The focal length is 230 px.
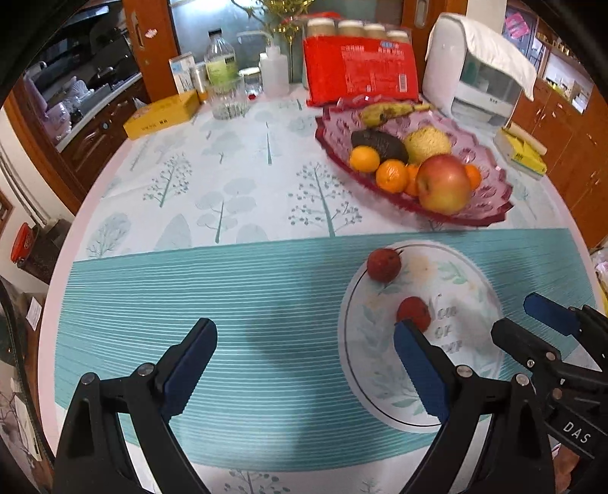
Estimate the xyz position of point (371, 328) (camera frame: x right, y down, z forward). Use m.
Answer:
(0.063, 0.064, 0.199)

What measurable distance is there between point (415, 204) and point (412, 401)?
174 millimetres

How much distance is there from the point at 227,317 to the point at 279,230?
0.109 meters

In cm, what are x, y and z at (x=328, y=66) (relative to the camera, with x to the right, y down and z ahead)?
(4.8, -36.3, 33.2)

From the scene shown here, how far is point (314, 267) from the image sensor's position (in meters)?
0.231

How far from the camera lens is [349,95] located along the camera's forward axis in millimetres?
379

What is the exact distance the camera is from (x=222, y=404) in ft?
0.544

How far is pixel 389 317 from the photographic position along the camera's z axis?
20.3cm

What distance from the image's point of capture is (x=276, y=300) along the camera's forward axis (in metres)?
0.215

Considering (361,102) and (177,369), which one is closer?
(177,369)

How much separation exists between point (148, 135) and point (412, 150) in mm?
545

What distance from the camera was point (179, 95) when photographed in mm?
410

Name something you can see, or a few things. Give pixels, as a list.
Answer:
- pink glass bowl [334,129]

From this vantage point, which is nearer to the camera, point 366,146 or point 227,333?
point 227,333

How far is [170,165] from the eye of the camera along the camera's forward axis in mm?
328

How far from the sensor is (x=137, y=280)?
22.5 centimetres

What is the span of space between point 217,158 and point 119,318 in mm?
268

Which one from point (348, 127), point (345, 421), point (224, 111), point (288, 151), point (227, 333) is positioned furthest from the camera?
point (224, 111)
